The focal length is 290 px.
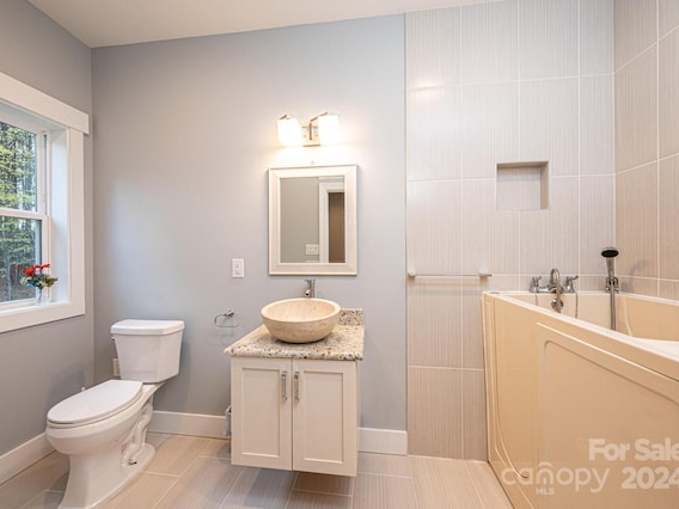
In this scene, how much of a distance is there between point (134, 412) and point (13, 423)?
2.44 ft

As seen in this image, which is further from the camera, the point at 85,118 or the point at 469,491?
the point at 85,118

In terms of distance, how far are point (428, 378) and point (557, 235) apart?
108 centimetres

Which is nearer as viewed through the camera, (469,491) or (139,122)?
(469,491)

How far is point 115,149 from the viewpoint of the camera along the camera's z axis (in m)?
1.95

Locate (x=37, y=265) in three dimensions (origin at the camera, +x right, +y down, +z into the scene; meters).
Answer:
(-1.86, 0.07, 1.72)

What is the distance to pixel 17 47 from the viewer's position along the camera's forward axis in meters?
1.54

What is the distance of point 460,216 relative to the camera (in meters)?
1.71

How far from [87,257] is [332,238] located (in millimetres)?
1700

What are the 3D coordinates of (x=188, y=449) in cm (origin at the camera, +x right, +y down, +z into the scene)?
(-92, 119, 173)

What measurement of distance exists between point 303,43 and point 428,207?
129 cm

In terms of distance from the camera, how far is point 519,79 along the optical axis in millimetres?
1673

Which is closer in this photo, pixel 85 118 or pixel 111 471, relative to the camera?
pixel 111 471

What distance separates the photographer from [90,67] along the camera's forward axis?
1960 millimetres

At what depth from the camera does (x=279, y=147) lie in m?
1.83

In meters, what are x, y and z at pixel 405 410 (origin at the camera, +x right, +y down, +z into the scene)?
(0.39, 0.93, 1.74)

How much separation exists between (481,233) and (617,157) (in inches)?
31.4

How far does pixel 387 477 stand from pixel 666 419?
128 cm

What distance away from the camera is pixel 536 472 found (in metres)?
1.20

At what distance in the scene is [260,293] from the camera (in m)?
1.85

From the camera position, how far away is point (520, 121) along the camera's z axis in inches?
66.0
